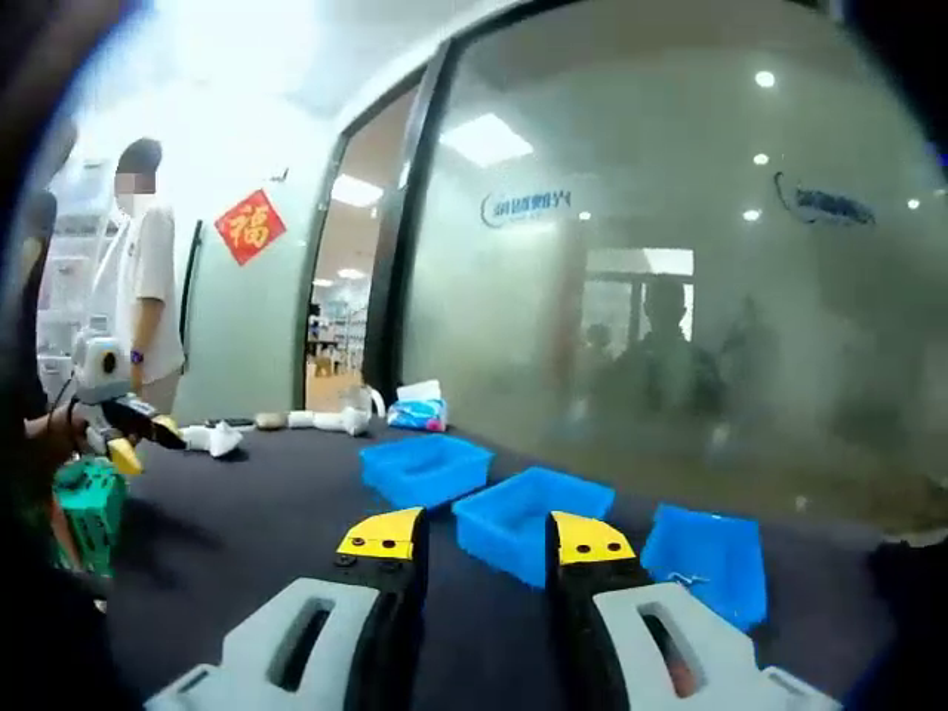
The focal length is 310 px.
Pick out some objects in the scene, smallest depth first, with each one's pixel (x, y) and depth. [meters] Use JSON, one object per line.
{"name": "blue plastic tray", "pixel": [502, 526], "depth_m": 0.330}
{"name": "blue plastic tray", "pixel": [424, 471], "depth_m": 0.472}
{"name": "tissue pack", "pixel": [419, 406], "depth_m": 0.688}

